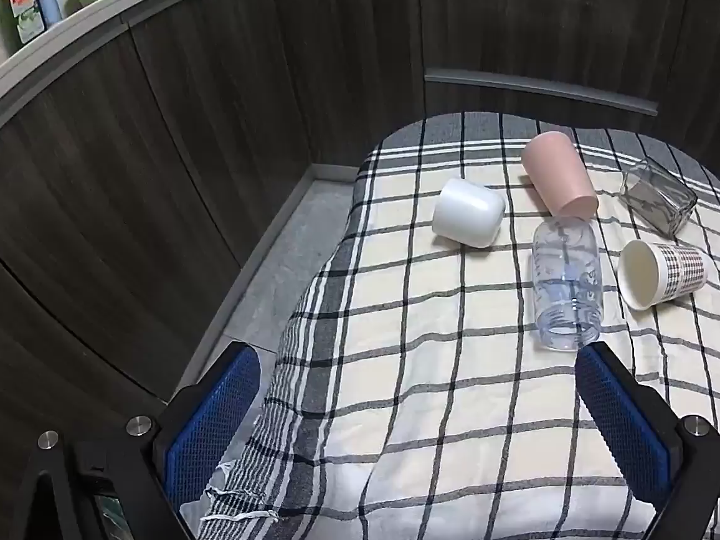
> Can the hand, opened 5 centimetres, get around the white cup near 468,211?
No.
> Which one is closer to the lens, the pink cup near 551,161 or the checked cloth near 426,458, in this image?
The checked cloth.
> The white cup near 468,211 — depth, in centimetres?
Approx. 38.2 centimetres.
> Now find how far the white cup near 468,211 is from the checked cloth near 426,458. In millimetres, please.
Approx. 236 millimetres.
